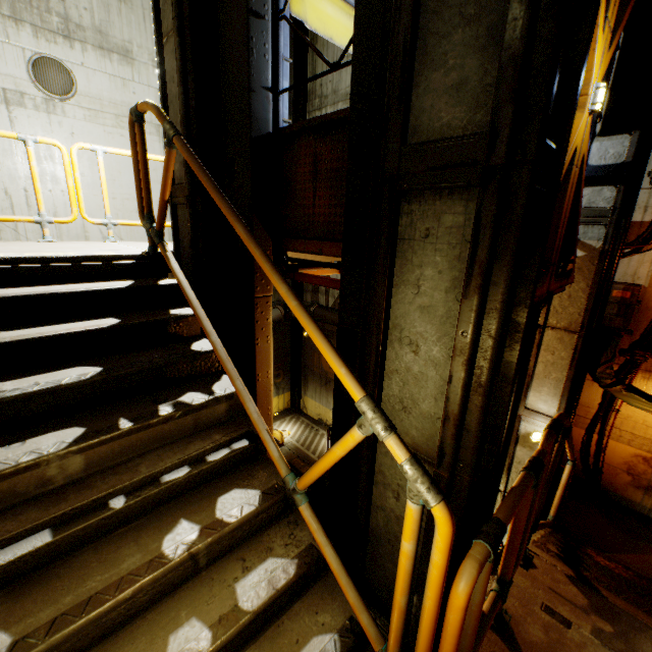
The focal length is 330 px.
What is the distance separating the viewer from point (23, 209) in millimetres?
7133

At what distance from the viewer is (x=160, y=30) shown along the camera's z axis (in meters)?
3.28

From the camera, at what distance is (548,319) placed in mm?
4785

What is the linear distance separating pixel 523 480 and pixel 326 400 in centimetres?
1111

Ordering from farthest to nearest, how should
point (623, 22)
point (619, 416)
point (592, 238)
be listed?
point (619, 416), point (592, 238), point (623, 22)

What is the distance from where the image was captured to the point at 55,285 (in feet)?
9.30

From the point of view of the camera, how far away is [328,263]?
396 centimetres

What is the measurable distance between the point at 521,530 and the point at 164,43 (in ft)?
17.3

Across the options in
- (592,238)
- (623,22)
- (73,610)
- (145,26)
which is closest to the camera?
(73,610)

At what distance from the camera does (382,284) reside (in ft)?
5.95

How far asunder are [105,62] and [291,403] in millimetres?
12196

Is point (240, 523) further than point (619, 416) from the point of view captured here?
No

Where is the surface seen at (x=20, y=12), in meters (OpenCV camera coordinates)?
(-6.05, -6.21, 6.46)

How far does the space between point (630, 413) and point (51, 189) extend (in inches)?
513

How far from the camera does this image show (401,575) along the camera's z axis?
155 centimetres

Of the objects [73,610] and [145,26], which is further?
[145,26]

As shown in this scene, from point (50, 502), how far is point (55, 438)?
359 mm

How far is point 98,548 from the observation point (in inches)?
71.9

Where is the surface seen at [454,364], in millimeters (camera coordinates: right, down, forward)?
(627, 186, 1587)

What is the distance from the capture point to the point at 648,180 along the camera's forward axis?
18.4ft

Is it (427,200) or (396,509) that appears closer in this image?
(427,200)

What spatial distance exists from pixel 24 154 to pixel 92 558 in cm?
881

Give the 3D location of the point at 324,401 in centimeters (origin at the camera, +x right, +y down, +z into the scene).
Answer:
(-6, 300, 1290)
